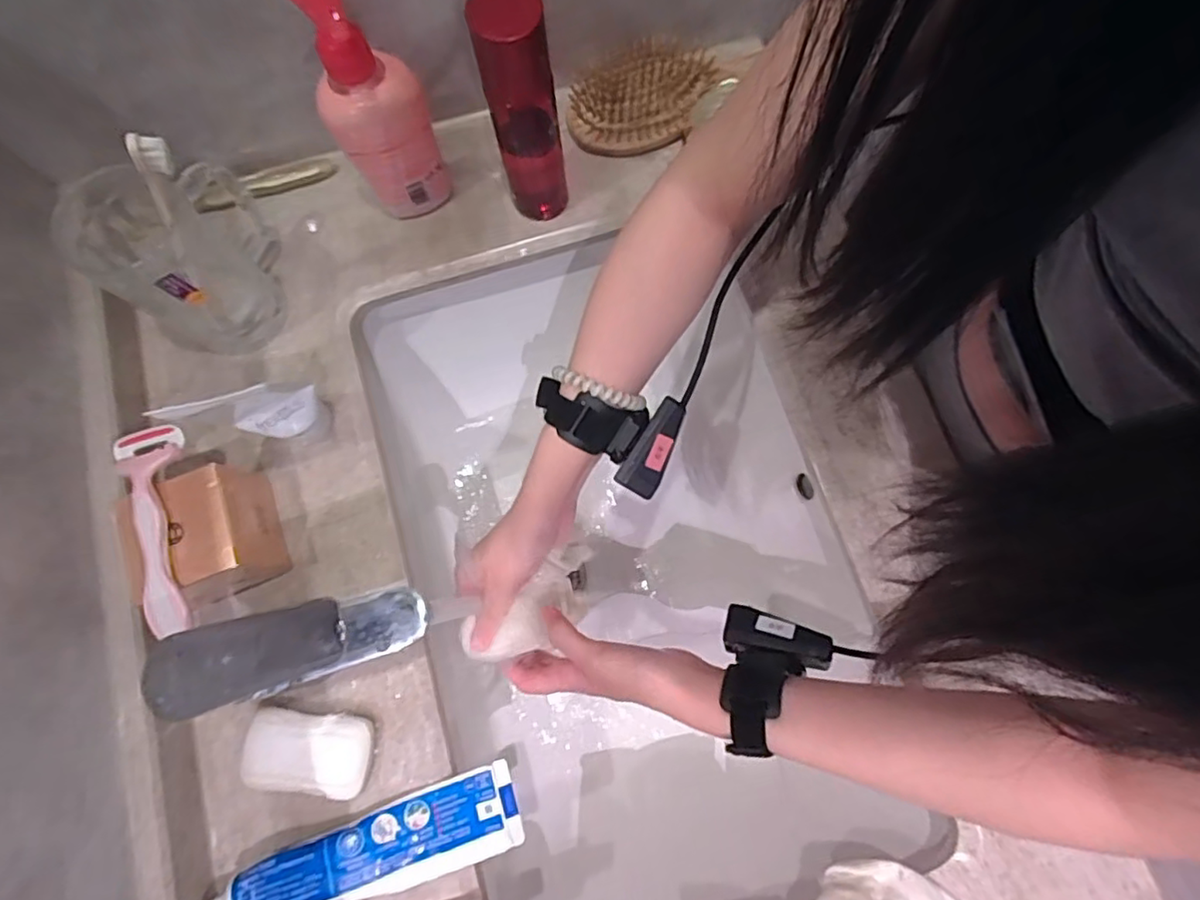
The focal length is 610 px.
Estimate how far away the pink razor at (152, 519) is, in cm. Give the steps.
Edges: (147, 427), (156, 640)
Physical size parallel to the image plane ≈ 13.2 cm
Size in the image = √((156 − 147)² + (640 − 427)²) = 213 px
Distance = focal length × physical size / size in the image = 610 × 13.2 / 213 = 37.8 cm
